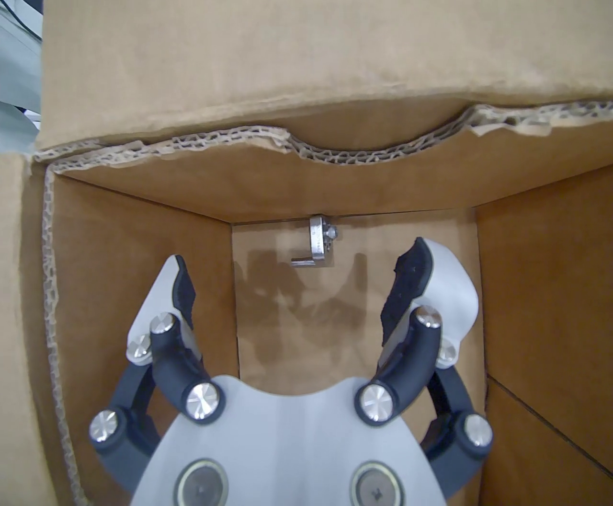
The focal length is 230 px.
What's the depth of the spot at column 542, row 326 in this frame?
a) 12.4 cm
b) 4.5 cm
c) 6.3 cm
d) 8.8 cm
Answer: a
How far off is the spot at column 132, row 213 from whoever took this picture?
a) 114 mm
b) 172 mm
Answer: a
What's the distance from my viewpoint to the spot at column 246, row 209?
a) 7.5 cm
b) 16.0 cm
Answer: b
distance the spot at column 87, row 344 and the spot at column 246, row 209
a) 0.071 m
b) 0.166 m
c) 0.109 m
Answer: c
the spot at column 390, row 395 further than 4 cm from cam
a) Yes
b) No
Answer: a
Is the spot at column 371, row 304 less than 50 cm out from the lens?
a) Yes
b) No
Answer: a
